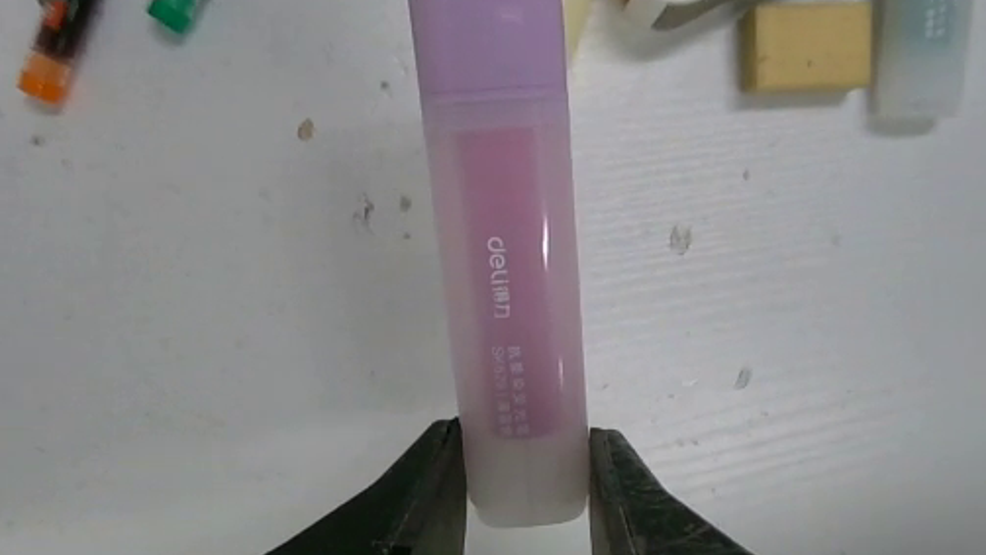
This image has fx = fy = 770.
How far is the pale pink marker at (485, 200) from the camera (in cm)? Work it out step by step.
True size ≈ 2.2 cm
Edges: (434, 203), (573, 195)
Apparent size = √((573 − 434)² + (203 − 195)²) = 139 px
Distance = focal length × true size / apparent size = 770 × 2.2 / 139 = 12.2 cm
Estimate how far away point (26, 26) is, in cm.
19.6
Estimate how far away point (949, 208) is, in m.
0.23
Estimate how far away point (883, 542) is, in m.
0.24
